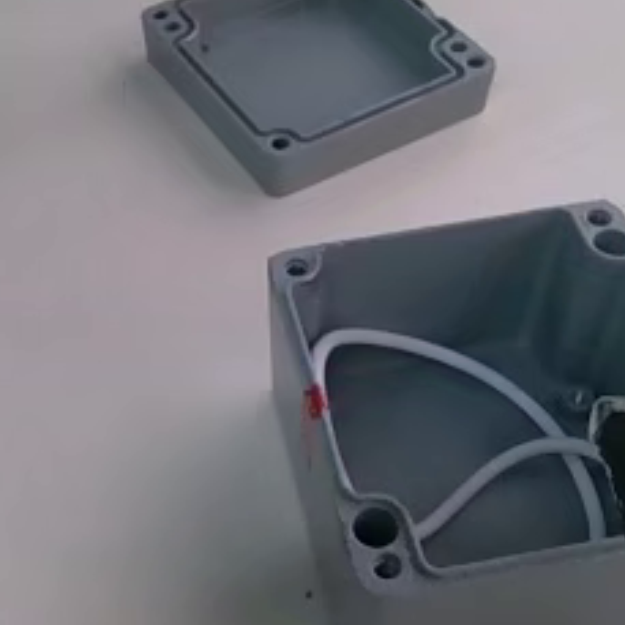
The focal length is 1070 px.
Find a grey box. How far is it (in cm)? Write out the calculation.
Location: (312, 61)
Opposite edges: (196, 111), (429, 12)
Size in the image = √((429 - 196)² + (111 - 12)²) = 253 px
True size ≈ 7.3 cm
Distance = focal length · true size / size in the image = 1070 · 7.3 / 253 = 30.9 cm
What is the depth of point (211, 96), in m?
0.29
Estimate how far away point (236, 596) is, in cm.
21.1
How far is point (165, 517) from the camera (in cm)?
22.3
